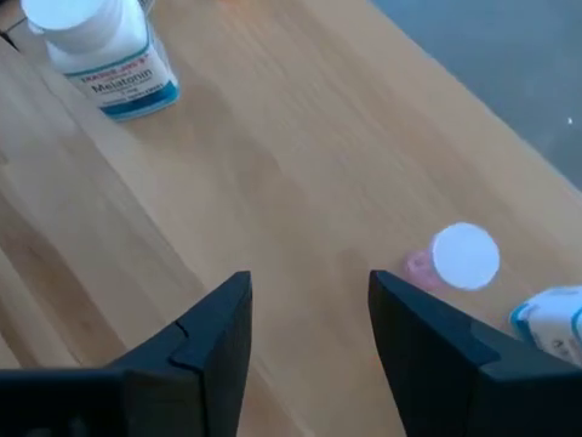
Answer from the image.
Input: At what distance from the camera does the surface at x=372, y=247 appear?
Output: 8.8 inches.
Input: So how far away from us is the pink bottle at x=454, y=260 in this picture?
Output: 6.2 inches.
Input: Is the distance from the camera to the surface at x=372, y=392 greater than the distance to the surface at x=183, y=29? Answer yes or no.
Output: No.
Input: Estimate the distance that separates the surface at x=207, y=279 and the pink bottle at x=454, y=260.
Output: 5.1 inches.
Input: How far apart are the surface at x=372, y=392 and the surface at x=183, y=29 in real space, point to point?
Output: 10.0 inches.
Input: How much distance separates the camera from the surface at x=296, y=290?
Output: 8.7 inches.
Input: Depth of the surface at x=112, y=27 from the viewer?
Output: 7.0 inches.
